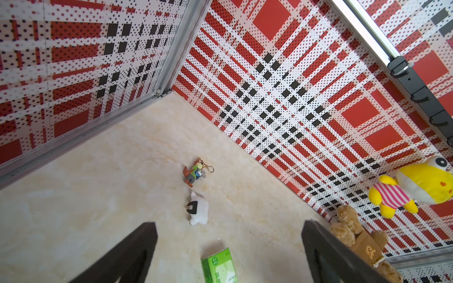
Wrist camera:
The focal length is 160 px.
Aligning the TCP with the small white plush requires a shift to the left.
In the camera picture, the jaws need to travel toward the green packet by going down.
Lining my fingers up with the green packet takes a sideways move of 0.015 m to the left.
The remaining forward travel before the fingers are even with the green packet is 0.091 m.
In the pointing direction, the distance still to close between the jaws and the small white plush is 0.176 m.
